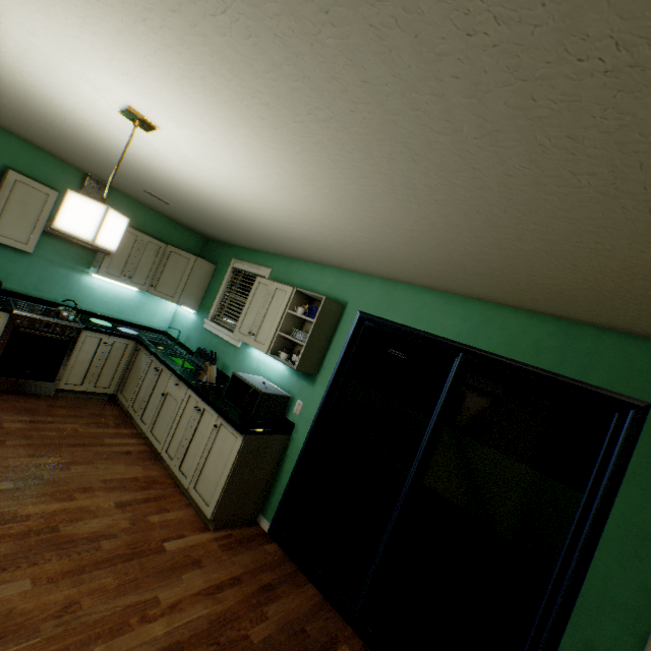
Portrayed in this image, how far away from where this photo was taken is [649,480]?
1.65m

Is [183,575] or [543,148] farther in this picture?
[183,575]

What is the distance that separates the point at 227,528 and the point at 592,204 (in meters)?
3.20

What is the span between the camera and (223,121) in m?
1.36

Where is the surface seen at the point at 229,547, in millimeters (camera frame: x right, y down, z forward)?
(-758, 1752, 2566)

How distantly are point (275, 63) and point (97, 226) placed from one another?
3.86ft

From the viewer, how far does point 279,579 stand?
246 centimetres

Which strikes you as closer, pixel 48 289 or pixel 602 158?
pixel 602 158

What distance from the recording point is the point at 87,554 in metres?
2.04

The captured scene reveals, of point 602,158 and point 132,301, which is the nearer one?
point 602,158

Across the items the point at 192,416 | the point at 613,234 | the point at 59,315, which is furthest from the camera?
the point at 59,315

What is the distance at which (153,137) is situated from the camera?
1.86m

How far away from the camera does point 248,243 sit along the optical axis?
3934 millimetres

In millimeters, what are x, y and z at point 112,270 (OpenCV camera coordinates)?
(-2602, -677, 3975)

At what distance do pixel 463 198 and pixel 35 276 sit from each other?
4573 millimetres

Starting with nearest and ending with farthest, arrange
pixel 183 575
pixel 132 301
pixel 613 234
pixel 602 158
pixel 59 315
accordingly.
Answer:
pixel 602 158 < pixel 613 234 < pixel 183 575 < pixel 59 315 < pixel 132 301

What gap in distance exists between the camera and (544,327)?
2.09 m

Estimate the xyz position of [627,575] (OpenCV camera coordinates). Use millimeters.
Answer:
(1490, 1234, 1608)

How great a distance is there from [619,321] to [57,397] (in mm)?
5133

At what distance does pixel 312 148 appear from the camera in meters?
1.28

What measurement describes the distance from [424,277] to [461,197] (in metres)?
1.18

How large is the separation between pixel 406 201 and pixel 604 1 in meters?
0.89

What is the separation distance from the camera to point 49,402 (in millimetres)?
3568
